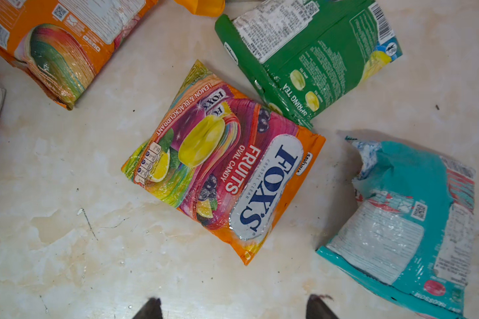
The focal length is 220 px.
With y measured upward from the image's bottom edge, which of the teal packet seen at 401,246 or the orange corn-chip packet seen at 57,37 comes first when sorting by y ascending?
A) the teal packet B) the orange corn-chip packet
A
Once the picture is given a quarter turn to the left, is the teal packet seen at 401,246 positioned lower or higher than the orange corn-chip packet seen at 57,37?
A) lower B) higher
B
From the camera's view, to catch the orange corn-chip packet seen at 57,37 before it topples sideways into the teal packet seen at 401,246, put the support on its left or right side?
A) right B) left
A
